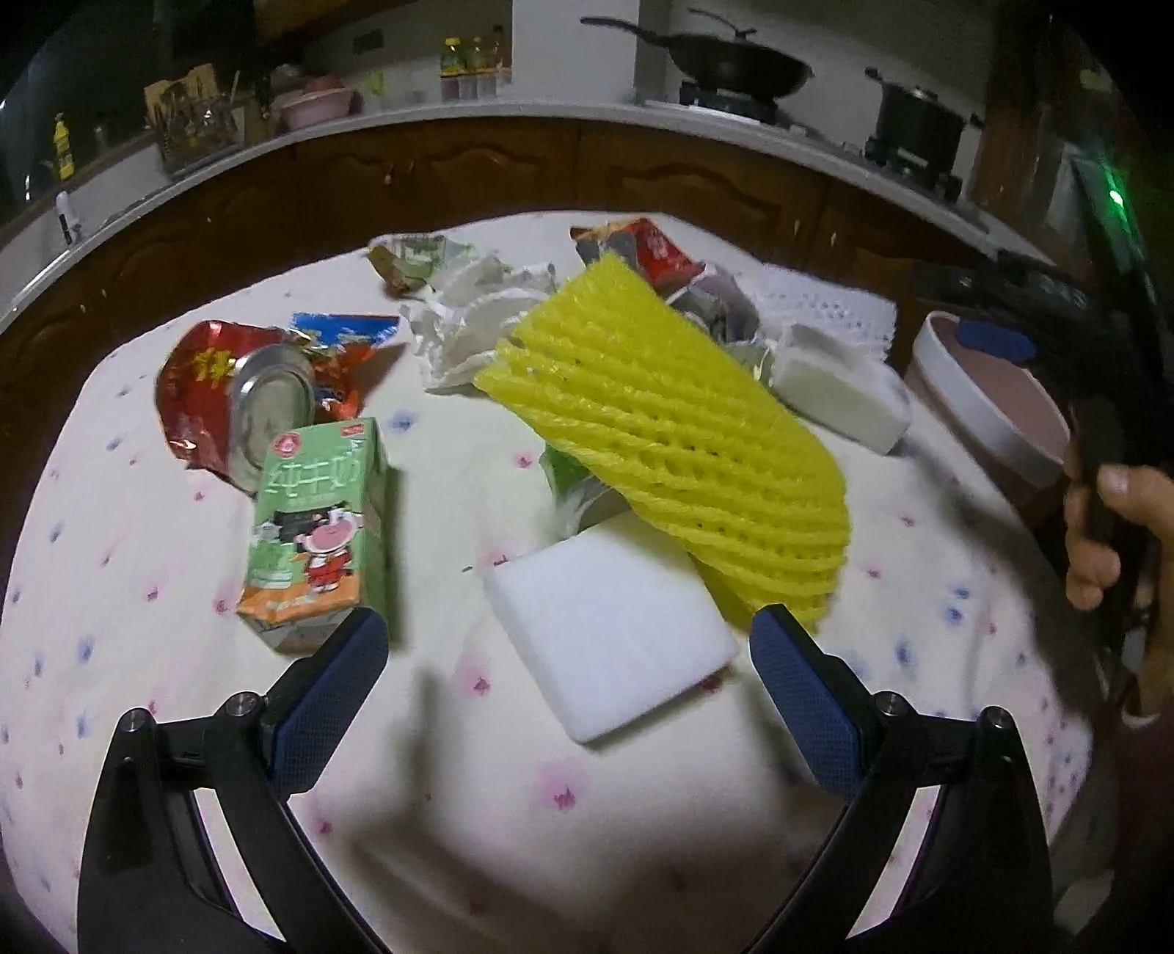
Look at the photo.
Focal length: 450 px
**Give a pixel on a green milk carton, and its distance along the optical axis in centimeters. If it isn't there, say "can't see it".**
x=316, y=529, 14 cm

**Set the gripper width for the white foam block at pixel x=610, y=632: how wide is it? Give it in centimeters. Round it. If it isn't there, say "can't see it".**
6

